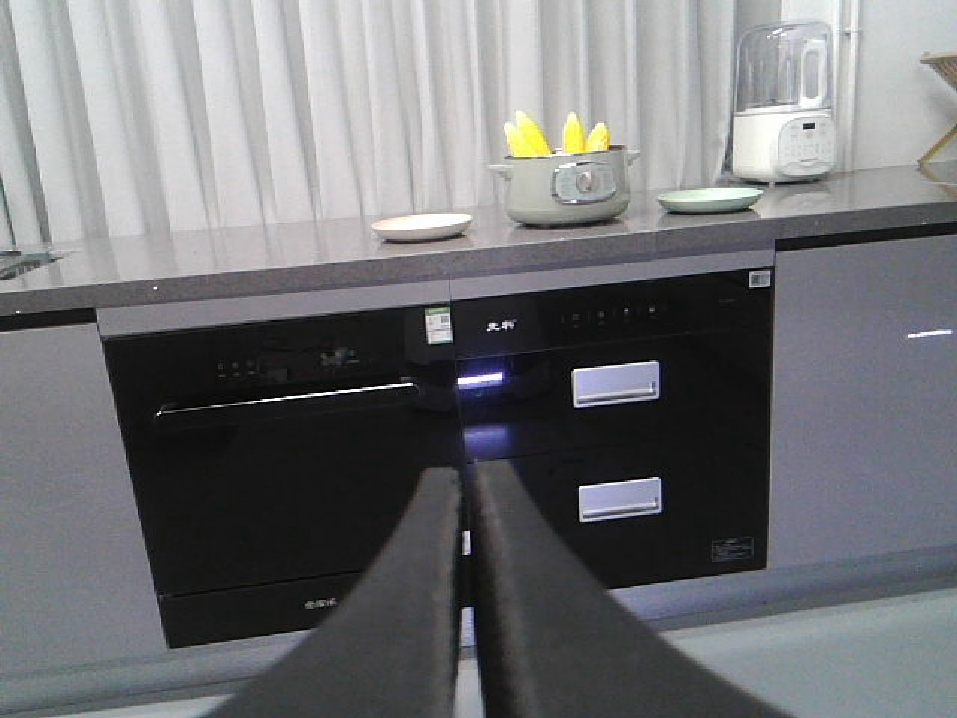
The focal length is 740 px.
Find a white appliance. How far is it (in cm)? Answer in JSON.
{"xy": [782, 106], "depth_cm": 171.3}
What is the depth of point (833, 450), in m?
1.44
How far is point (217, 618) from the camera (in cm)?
139.9
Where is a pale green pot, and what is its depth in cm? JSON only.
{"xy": [570, 189], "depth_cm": 133.4}
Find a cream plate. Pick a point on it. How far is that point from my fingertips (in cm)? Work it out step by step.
Where the fingertips would meet: pixel (463, 511), depth ≈ 12.0 cm
Cream plate: pixel (420, 226), depth ≈ 148.6 cm
Ahead = object depth − fingertip depth = 148.6 − 12.0 = 136.6 cm
Right of the fingertips ≈ -8.2 cm
Down from the fingertips ≈ -23.1 cm
Straight-line distance = √(ahead² + right² + down²) = √(136.6² + (-8.2)² + (-23.1)²) = 138.8 cm
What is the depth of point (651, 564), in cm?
147.7
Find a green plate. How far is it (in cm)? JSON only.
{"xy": [709, 198], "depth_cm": 147.3}
